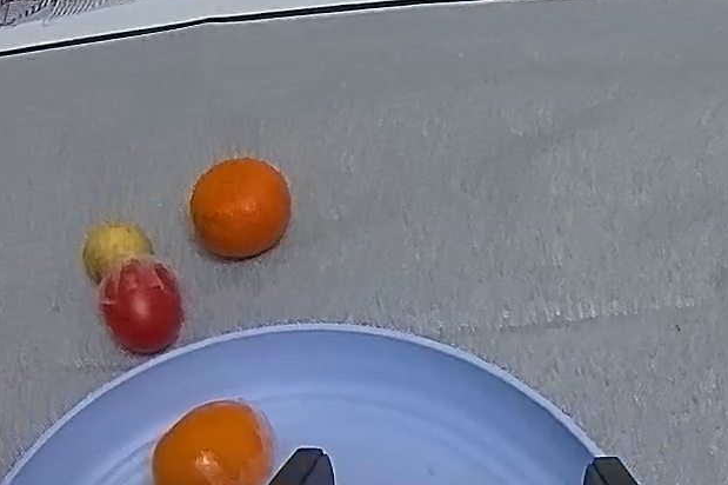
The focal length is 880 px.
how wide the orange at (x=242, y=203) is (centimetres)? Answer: 3.9 cm
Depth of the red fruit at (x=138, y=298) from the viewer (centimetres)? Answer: 29.8 cm
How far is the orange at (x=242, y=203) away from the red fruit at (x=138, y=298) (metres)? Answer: 0.054 m
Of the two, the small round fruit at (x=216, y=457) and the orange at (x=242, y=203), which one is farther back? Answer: the orange
